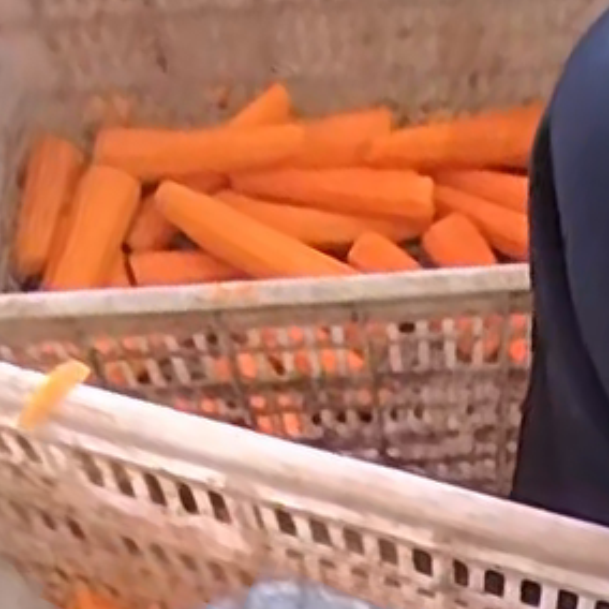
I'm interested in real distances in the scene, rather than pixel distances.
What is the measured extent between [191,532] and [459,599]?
0.156 meters

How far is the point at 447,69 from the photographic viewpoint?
105.8cm

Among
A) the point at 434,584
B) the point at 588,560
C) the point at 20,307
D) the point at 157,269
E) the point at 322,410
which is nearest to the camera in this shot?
the point at 588,560

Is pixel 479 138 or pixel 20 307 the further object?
pixel 479 138

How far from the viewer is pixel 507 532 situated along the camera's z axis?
55.5 cm

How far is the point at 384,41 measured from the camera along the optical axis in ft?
3.407

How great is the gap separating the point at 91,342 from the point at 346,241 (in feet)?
0.975

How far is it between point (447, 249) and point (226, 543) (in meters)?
0.400

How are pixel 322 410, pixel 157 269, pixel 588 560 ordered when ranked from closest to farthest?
pixel 588 560, pixel 322 410, pixel 157 269

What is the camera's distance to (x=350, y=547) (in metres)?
0.629

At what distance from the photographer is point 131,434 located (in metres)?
0.603

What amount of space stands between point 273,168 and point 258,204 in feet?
0.105

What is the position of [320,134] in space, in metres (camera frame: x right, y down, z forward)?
(0.013, -0.133, 1.034)

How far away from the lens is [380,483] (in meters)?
0.570

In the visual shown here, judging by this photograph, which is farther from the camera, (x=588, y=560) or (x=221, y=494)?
(x=221, y=494)

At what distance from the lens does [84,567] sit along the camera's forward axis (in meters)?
0.786

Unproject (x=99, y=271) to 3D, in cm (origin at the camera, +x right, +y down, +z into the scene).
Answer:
(-15.8, -2.4, 102.4)

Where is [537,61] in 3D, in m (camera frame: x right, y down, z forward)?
(0.187, -0.194, 1.045)

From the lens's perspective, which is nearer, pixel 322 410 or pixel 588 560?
pixel 588 560

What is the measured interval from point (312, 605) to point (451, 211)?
733 millimetres

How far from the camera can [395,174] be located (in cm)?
102.2

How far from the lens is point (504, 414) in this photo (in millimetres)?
833

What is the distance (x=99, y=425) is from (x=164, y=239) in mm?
431
